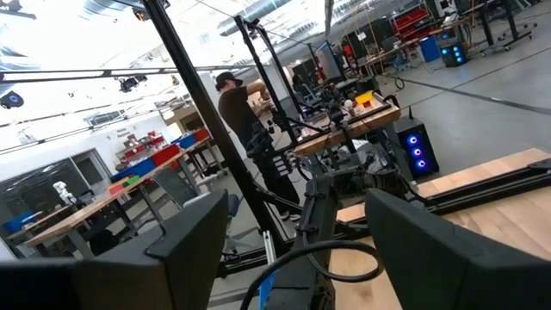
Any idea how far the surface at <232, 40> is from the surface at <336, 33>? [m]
1.96
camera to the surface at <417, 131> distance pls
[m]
2.40
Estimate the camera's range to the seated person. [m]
Not found.
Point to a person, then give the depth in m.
<237, 121>, 2.37 m
